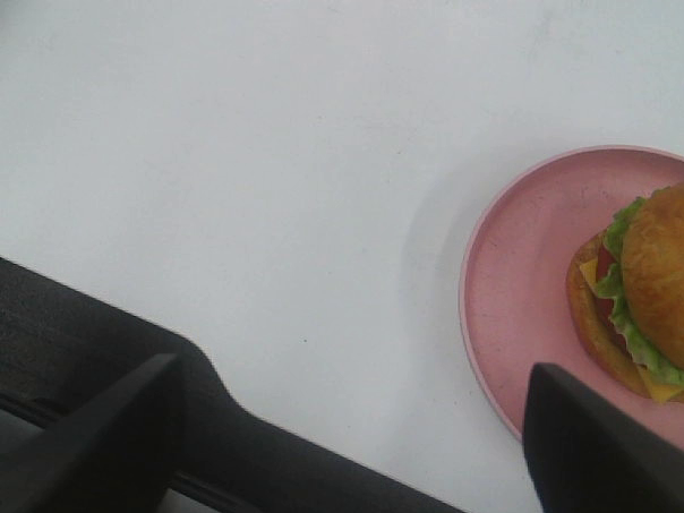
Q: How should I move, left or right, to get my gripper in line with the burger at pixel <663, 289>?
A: That's right.
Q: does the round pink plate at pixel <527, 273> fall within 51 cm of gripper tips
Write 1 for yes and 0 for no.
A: 1
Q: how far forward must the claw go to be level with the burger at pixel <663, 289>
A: 13.4 cm forward.
